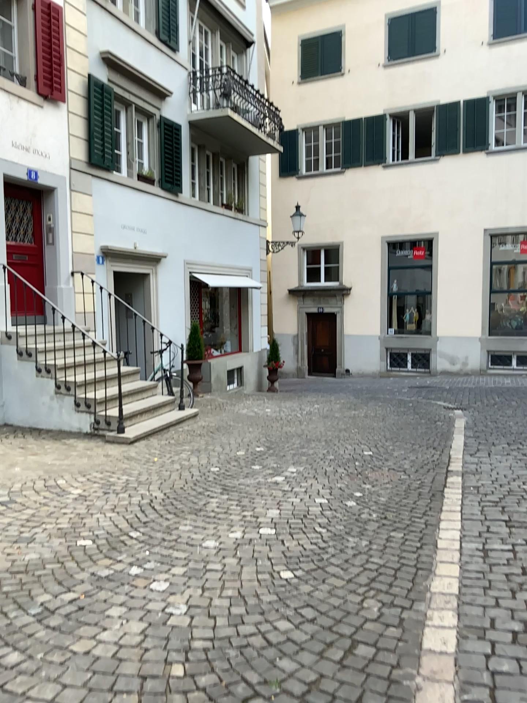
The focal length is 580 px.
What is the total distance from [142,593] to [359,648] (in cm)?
115

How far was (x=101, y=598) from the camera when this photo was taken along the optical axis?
2.96 meters

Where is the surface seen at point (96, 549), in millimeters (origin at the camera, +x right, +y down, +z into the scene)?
(-1053, 1247, 3639)

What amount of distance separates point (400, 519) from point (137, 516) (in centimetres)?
192

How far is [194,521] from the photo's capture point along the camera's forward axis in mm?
4152

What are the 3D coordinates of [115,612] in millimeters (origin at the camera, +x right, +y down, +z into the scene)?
(-722, 1271, 2818)

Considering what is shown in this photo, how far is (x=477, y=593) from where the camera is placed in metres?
3.04

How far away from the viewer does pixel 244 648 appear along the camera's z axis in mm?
2531

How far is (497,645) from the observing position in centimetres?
254

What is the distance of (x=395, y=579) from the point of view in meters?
3.25

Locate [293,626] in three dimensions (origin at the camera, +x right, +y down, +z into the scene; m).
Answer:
(0.14, 1.29, 2.73)

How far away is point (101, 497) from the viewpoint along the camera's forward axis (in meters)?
4.73

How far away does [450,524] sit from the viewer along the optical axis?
163 inches

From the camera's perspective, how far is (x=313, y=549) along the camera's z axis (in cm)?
368
